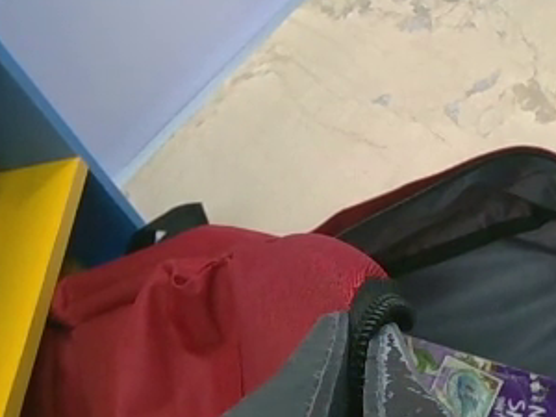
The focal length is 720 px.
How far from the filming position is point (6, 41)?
63.7 cm

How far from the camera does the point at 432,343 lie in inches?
17.60

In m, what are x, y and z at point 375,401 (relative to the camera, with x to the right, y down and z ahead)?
(0.013, 0.027, 0.099)

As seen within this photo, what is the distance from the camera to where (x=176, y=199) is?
683 mm

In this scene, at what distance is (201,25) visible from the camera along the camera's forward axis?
2.538ft

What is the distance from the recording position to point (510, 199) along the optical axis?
402 millimetres

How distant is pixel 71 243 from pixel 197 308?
0.294m

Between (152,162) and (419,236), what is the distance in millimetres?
367

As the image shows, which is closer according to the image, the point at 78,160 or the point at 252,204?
the point at 78,160

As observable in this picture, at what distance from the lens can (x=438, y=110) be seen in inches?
25.14

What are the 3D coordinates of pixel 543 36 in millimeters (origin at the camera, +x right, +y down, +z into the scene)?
(249, -163, 651)

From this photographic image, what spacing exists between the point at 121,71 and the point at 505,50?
0.365 meters

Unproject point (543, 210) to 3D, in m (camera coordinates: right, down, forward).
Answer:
(0.157, 0.001, 0.410)

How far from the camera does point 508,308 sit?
17.76 inches

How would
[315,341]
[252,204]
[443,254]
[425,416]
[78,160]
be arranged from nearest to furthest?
[425,416] < [315,341] < [443,254] < [78,160] < [252,204]

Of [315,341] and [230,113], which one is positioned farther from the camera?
[230,113]

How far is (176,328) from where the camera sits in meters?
0.342

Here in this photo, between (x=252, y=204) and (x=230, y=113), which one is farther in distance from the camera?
(x=230, y=113)

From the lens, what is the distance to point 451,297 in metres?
0.464

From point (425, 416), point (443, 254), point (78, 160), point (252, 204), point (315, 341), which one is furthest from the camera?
point (252, 204)

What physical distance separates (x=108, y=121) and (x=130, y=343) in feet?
1.390

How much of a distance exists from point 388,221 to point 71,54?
0.393m

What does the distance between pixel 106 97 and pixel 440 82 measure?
1.037 feet
